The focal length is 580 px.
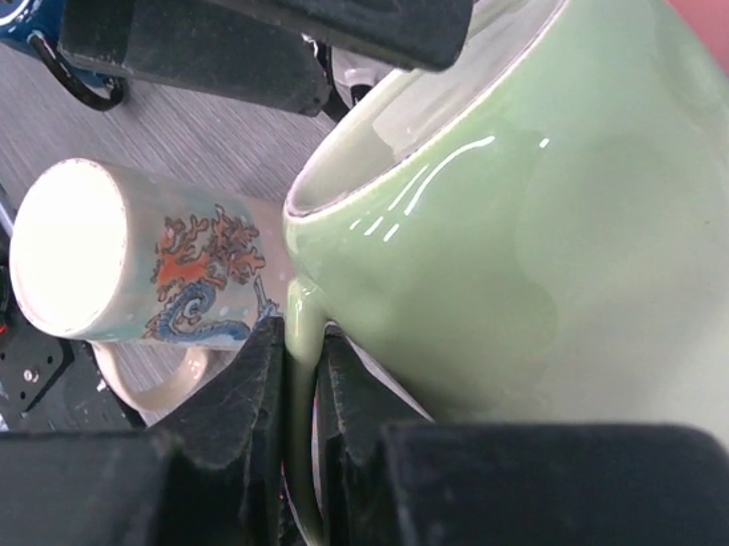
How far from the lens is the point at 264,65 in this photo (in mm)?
166

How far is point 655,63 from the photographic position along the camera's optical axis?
8.7cm

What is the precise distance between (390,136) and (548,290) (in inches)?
2.44

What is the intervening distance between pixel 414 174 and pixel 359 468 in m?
0.053

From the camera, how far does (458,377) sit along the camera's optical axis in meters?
0.101

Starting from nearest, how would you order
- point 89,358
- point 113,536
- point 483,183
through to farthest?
point 113,536 → point 483,183 → point 89,358

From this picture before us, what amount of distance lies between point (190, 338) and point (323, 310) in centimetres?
17.7

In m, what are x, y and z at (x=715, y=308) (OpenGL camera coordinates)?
(0.056, -0.006, -0.097)

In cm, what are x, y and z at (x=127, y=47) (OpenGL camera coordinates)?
(-6.7, 6.4, -15.5)

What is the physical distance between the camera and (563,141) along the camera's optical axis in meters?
0.084

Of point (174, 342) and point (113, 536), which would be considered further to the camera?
point (174, 342)

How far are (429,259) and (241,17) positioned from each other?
0.366ft

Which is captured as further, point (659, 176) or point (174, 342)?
point (174, 342)

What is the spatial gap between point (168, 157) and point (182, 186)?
0.151 m

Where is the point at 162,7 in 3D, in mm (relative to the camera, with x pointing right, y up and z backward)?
(-57, 75, -156)

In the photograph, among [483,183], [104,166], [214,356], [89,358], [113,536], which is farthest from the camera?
[89,358]

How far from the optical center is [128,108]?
1.345 feet

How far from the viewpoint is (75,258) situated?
0.220 meters

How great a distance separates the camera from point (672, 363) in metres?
0.099

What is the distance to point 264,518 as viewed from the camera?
0.231 feet

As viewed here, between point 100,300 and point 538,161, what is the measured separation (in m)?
0.182

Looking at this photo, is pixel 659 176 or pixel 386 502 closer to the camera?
pixel 386 502

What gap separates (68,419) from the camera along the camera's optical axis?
1.315ft
